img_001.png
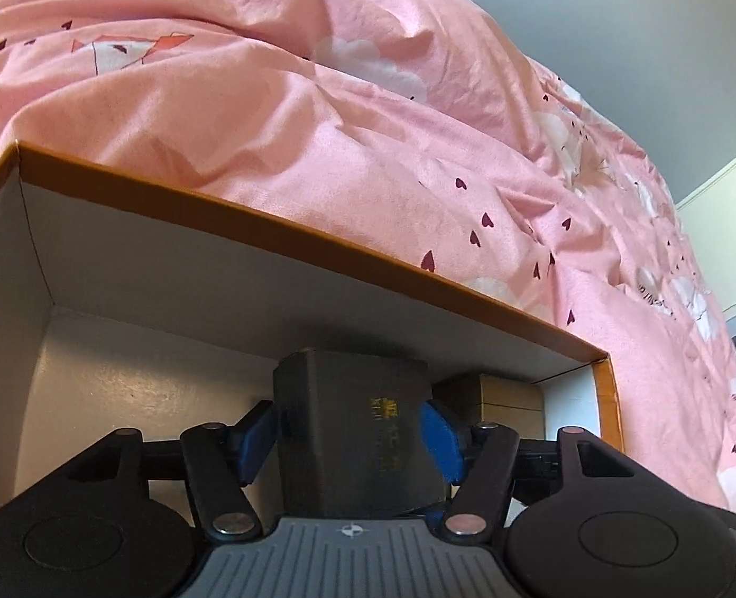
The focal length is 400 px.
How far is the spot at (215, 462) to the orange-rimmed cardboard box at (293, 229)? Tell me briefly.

Estimated: 7.0cm.

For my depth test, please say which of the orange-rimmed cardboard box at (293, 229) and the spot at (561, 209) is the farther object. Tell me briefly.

The spot at (561, 209) is more distant.

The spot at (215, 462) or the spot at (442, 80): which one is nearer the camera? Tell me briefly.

I'd say the spot at (215, 462).

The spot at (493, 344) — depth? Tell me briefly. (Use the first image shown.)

Estimated at 19.1cm.

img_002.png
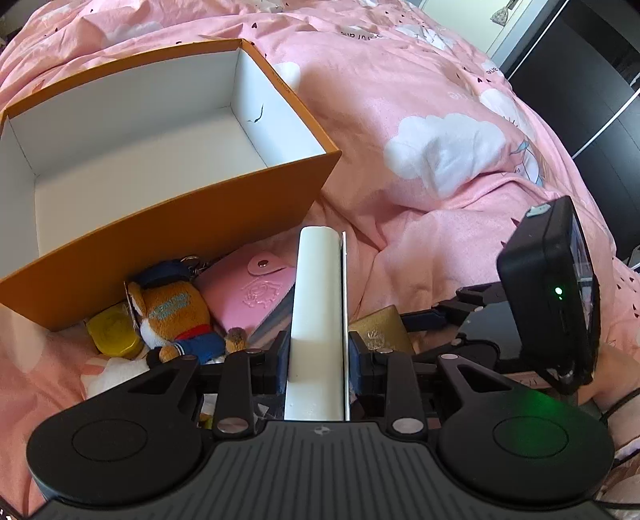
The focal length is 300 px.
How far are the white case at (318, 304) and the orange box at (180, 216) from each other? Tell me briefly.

Close to 11.8cm.

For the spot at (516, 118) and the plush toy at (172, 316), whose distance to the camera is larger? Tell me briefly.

The spot at (516, 118) is the farther one.

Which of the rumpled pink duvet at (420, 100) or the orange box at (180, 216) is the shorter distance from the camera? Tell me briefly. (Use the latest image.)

The nearer one is the orange box.

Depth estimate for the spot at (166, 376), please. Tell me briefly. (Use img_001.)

Looks like 17.9cm.

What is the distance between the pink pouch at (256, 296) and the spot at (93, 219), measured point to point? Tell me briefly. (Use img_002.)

About 20.8cm.

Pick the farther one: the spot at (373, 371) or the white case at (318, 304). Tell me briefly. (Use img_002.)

The white case at (318, 304) is farther.

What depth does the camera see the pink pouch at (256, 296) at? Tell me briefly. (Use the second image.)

Estimated at 23.2cm.

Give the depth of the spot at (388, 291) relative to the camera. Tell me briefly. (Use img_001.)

It's 14.8cm away.

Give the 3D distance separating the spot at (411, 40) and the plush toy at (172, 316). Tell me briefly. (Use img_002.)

Roughly 84.4cm in a straight line.

